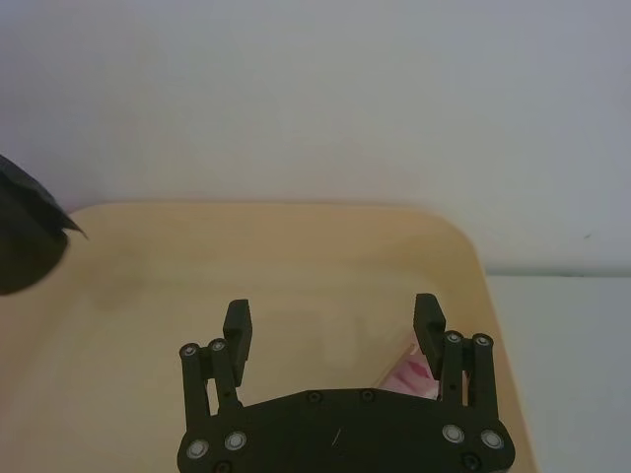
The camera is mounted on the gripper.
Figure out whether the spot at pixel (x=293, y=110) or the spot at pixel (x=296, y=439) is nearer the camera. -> the spot at pixel (x=296, y=439)
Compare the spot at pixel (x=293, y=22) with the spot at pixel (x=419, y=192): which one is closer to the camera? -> the spot at pixel (x=293, y=22)
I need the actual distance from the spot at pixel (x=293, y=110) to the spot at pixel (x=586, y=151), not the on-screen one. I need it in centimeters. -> 21.1 cm
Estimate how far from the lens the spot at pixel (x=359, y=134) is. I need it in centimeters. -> 28.3 cm
